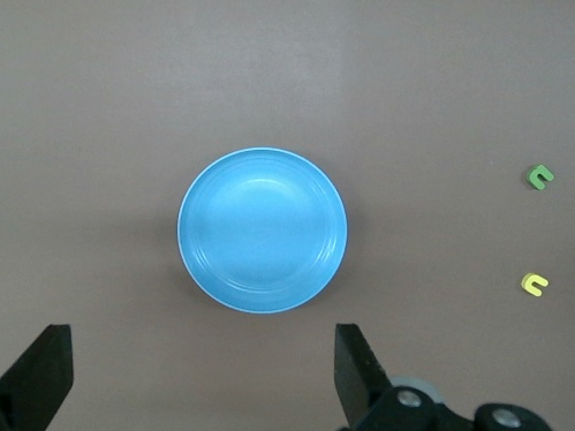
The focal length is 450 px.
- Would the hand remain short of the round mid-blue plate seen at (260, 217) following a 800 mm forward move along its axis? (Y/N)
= N
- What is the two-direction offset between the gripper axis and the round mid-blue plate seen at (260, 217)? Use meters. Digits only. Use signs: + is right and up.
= (0.043, -0.032)
